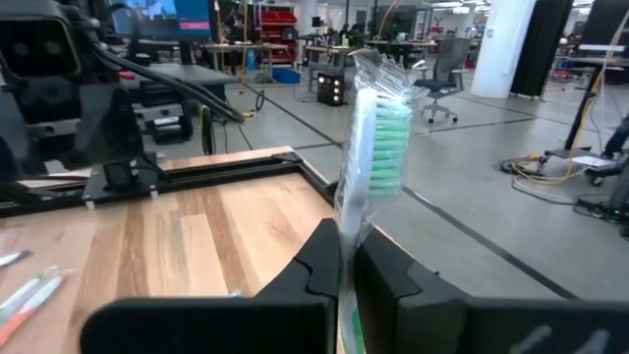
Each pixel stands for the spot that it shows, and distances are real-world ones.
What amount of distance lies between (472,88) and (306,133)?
143.92 inches

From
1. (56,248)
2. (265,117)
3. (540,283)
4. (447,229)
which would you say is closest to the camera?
(56,248)

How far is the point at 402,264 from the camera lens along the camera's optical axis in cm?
7.2

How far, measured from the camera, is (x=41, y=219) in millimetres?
539

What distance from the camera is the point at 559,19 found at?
16.511 feet

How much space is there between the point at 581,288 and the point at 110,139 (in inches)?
86.20

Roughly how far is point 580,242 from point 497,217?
48.1cm

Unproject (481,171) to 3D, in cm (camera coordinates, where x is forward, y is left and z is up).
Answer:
(302.5, -158.7, 5.8)

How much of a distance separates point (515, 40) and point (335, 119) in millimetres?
3384

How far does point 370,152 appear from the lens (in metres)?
0.08

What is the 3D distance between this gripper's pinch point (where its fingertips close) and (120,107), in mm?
224

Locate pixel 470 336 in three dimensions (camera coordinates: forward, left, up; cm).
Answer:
(3.6, -1.8, -1.8)

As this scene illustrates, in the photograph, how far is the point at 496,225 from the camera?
2187 millimetres

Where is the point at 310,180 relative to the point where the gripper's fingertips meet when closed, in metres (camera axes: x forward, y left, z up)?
(0.594, 0.020, 0.012)

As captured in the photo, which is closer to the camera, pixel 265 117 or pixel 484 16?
pixel 265 117

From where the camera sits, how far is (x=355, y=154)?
85mm

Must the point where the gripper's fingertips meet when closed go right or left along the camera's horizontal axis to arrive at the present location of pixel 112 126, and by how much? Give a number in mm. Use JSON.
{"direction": "left", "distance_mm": 167}

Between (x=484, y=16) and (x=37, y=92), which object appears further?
(x=484, y=16)

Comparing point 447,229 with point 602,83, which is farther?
point 602,83

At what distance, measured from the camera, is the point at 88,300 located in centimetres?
38.8

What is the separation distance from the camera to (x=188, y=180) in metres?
0.66

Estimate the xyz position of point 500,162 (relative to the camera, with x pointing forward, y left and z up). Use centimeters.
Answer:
(322.9, -189.7, 15.2)

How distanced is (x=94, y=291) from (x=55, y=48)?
0.30m

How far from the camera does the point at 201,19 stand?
34.19 inches

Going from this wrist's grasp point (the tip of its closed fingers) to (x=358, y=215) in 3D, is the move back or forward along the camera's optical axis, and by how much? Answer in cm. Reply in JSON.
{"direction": "back", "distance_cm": 2.2}

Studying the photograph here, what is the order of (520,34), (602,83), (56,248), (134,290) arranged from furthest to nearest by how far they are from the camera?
(520,34)
(602,83)
(56,248)
(134,290)

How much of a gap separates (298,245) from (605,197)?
3.22 meters
